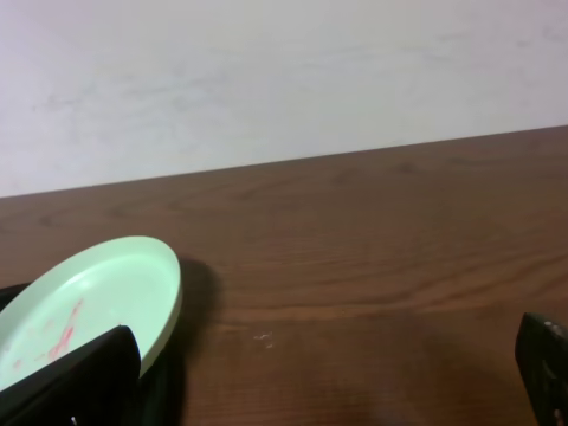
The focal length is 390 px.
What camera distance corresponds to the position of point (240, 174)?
0.61 metres

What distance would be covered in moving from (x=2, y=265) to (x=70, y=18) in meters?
0.34

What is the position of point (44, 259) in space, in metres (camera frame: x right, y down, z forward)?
(-0.293, 0.057, 0.495)

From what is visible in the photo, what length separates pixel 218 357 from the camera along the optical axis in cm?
31.1

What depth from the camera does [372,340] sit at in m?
0.30

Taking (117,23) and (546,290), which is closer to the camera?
(546,290)

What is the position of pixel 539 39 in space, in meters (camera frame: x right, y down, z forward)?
(0.355, -0.242, 0.501)

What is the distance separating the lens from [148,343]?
29.5cm

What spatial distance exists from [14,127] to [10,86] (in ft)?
0.21

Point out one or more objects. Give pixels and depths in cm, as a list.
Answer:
- back mint plate (72, 309): 36.4 cm

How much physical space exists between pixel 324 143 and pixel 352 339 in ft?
1.21

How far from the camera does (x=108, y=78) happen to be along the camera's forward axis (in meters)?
0.58

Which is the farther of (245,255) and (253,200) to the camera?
(253,200)

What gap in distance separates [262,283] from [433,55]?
1.315ft

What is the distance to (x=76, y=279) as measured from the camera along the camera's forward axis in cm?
38.7

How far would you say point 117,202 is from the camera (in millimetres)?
601

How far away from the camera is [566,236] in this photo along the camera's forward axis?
350 mm

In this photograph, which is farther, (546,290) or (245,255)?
(245,255)
